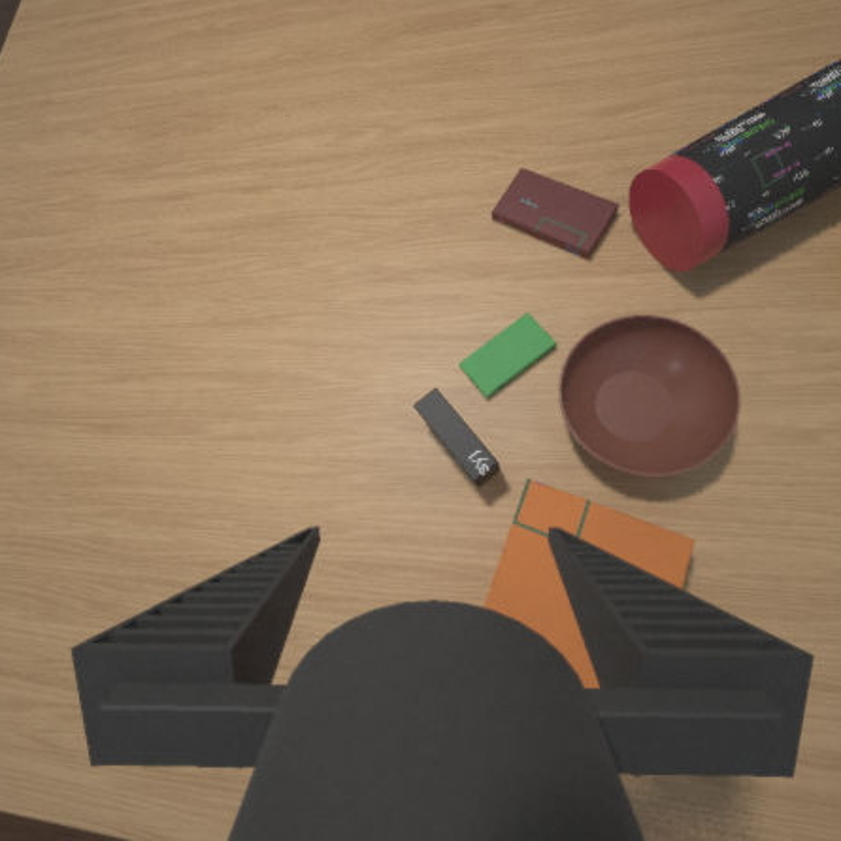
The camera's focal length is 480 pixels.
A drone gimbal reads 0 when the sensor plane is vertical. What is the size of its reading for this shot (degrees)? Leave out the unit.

73

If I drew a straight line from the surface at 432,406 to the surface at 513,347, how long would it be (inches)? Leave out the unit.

2.8

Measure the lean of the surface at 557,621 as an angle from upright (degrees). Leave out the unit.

90

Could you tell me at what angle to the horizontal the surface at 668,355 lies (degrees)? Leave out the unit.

44

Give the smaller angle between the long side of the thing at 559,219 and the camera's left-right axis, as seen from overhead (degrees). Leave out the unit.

33

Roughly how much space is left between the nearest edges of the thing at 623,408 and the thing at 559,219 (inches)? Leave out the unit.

2.4

